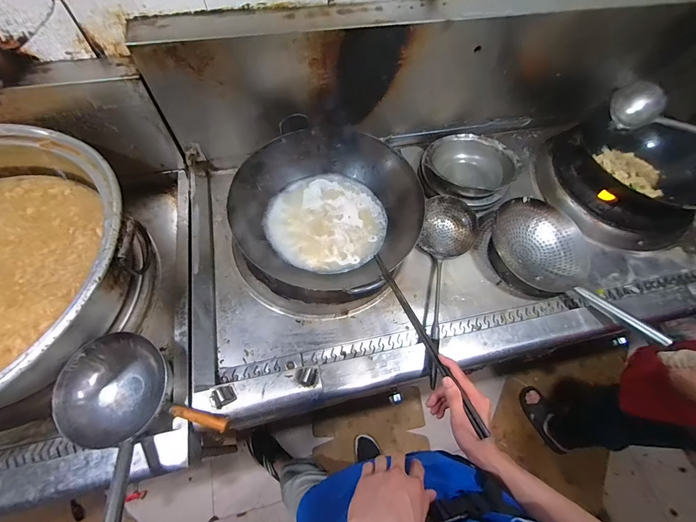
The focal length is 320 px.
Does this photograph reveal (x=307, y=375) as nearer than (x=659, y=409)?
Yes

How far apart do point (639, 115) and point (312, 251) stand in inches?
43.85

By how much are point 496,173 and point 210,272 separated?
968 millimetres

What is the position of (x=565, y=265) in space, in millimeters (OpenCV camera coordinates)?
(664, 15, 980)

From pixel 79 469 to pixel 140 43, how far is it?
0.93m

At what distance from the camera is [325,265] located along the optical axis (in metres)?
0.83

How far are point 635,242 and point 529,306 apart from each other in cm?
47.3

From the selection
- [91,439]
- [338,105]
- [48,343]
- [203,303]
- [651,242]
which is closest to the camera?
[48,343]

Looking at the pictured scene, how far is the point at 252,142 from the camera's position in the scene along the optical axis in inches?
39.72

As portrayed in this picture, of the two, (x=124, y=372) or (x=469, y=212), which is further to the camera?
(x=469, y=212)

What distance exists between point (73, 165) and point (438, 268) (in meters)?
1.01

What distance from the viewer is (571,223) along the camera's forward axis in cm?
100.9

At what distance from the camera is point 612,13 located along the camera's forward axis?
37.63 inches

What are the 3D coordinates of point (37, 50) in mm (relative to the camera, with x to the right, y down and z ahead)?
(-745, -506, 772)

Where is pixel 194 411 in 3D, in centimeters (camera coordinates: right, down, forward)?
(-33.1, 32.5, 69.3)

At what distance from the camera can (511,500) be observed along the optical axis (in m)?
0.48

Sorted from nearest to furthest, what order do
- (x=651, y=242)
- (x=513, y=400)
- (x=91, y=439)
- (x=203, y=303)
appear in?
(x=91, y=439) → (x=203, y=303) → (x=651, y=242) → (x=513, y=400)

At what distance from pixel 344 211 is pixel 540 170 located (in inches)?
30.47

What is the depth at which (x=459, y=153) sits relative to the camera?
44.16 inches

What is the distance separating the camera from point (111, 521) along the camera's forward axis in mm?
534

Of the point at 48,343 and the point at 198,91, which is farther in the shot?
the point at 198,91

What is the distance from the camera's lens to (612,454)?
1.46 metres

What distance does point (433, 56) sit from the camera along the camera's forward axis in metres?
0.91
